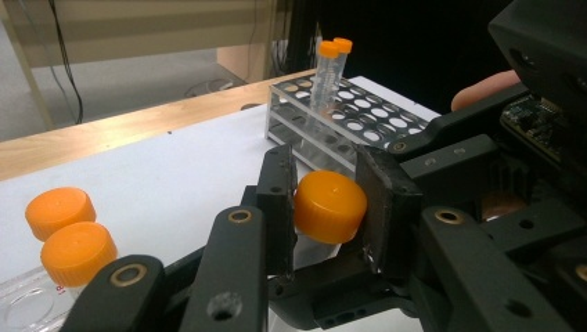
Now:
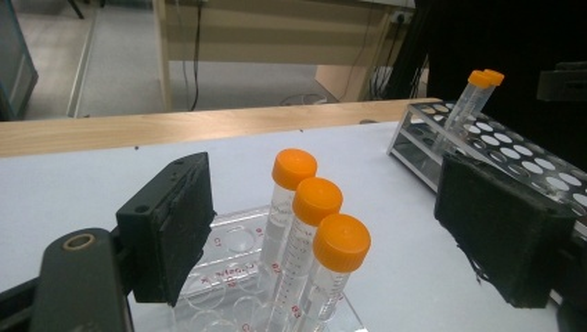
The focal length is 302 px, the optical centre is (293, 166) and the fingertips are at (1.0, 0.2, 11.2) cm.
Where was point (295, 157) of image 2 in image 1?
[55, 201]
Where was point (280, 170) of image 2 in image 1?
[31, 222]
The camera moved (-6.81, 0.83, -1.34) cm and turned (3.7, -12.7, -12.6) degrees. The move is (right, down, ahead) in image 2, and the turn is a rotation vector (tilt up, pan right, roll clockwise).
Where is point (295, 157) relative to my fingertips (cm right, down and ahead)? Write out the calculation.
Match in image 1: (55, 201)
Lens distortion: small
Corrected for the turn = (55, 201) rotated by (-3.7, 12.7, 12.6) degrees = (144, 175)
Disparity in x = 144 - 295 = -151 px
Pixels from centre = 144 - 293 = -149 px
Depth = (focal length * move right - pixels from centre * move ahead) / disparity = (302 * (-6.81) - (-149) * (-1.34)) / (-151) = (-2056.62 - 199.66) / (-151) = -2256.28 / (-151) = 14.9 cm
Right of the camera = (x - centre x) * depth / focal length = (295 - 293) * 14.9 / 302 = 0.1 cm
Down from the camera = (y - centre y) * depth / focal length = (157 - 166) * 14.9 / 302 = -0.4 cm
From the fingertips = (right, down, depth) - fingertips = (0.1, -0.4, 14.9) - (1.0, 0.2, 11.2) = (-0.9, -0.6, 3.7) cm
Between the fingers? no
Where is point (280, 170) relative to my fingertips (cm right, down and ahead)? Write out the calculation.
Match in image 1: (31, 222)
Lens distortion: small
Corrected for the turn = (31, 222) rotated by (-3.7, 12.7, 12.6) degrees = (122, 189)
Disparity in x = 122 - 280 = -158 px
Pixels from centre = 122 - 293 = -171 px
Depth = (focal length * move right - pixels from centre * move ahead) / disparity = (302 * (-6.81) - (-171) * (-1.34)) / (-158) = (-2056.62 - 229.14) / (-158) = -2285.76 / (-158) = 14.5 cm
Right of the camera = (x - centre x) * depth / focal length = (280 - 293) * 14.5 / 302 = -0.6 cm
Down from the camera = (y - centre y) * depth / focal length = (170 - 166) * 14.5 / 302 = 0.2 cm
From the fingertips = (right, down, depth) - fingertips = (-0.6, 0.2, 14.5) - (1.0, 0.2, 11.2) = (-1.6, 0.0, 3.3) cm
Between the fingers? no
